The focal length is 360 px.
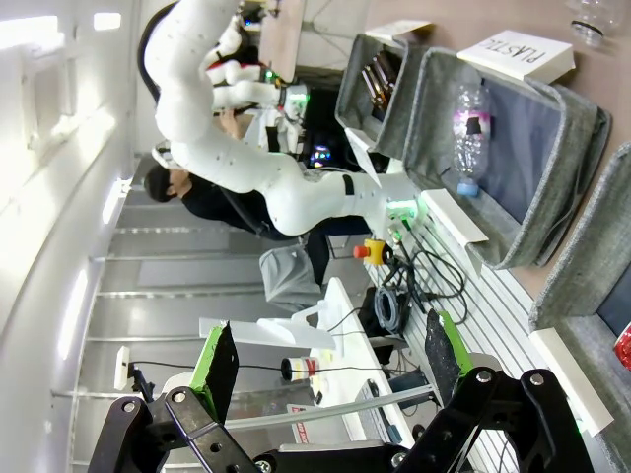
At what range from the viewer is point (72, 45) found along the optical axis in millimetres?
2510

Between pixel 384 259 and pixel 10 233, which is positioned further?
pixel 10 233

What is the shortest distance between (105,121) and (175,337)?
2.70m

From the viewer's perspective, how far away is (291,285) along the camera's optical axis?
306.9 cm

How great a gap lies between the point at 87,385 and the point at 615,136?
3506 millimetres

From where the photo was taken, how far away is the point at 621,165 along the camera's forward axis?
0.22 m

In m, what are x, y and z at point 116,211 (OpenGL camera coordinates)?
(-2.617, 0.409, -4.087)

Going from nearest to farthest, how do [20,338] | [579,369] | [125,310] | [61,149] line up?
[579,369], [20,338], [61,149], [125,310]

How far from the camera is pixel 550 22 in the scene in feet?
1.10

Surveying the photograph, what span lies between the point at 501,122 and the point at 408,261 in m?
0.53

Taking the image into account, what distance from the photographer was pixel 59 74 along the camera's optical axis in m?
2.38

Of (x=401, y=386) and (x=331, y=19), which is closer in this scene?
(x=401, y=386)

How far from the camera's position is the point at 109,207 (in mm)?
3861

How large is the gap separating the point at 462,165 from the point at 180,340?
10.879 feet

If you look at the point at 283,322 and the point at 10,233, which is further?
the point at 10,233

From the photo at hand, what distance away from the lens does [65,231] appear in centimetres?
274.3

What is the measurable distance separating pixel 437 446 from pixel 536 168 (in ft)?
1.47

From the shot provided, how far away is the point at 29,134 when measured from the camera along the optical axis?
2.04 meters

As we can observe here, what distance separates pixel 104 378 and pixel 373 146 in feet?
10.24

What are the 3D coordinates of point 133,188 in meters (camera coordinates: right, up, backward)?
(-2.657, 0.776, -4.587)

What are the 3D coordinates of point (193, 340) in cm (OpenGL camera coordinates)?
(-123.9, -95.4, -327.3)

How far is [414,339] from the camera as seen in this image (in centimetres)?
95.0

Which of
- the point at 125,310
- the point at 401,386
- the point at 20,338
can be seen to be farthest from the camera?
the point at 125,310
